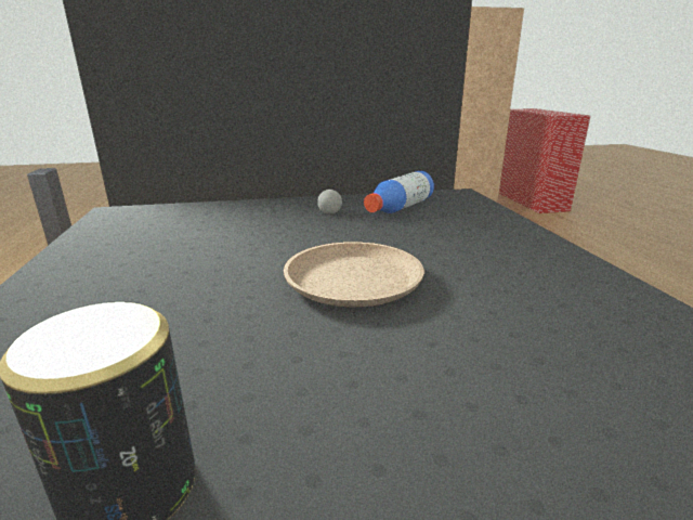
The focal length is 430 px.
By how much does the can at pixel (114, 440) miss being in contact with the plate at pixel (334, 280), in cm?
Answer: 19.6 cm
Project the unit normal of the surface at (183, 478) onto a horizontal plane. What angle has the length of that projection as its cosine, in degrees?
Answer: 0°
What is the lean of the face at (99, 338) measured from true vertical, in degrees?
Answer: 90°
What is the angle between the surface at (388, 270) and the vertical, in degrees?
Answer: 90°
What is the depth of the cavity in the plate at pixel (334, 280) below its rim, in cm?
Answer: 1.5 cm
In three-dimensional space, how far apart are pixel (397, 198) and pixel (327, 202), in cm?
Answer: 12.1 cm
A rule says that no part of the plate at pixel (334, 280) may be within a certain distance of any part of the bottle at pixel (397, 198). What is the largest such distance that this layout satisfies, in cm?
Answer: 15.1 cm
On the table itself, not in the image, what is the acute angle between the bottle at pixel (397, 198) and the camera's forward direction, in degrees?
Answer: 39°
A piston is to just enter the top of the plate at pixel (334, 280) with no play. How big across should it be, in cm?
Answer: 15.5 cm
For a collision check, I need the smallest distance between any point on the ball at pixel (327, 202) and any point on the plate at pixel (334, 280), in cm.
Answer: 17.3 cm
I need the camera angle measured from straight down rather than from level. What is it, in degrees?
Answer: 67°
